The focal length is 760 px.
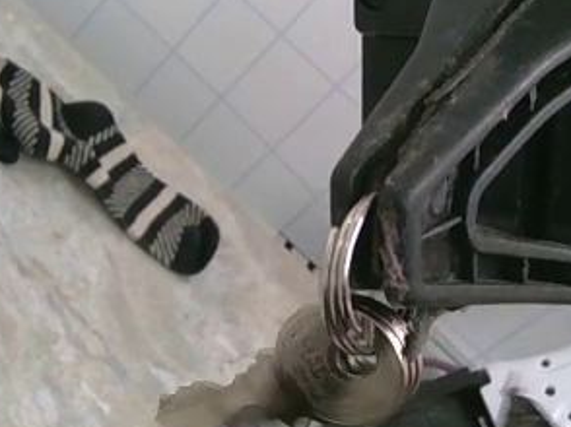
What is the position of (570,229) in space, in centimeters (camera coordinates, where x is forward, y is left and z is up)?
(13.0, -5.0, -0.3)

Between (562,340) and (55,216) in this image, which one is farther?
(562,340)

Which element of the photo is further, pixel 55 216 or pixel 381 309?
pixel 55 216

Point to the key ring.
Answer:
(340, 264)

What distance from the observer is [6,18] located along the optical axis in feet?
2.113

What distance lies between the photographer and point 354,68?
0.706 m

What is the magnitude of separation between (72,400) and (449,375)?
219 mm

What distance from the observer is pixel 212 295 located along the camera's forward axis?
591 mm

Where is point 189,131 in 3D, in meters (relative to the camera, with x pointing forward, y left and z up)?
(0.777, 0.095, 0.083)

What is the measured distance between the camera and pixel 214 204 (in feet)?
2.201

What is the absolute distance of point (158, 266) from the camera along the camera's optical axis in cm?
57.2

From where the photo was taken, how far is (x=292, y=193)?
77.5 centimetres

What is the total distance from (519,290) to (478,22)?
4.0 centimetres

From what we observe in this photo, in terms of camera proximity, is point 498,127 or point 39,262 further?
point 39,262

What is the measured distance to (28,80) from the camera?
569mm

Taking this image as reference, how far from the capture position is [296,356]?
0.089 m

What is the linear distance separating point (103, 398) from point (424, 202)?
1.368 feet
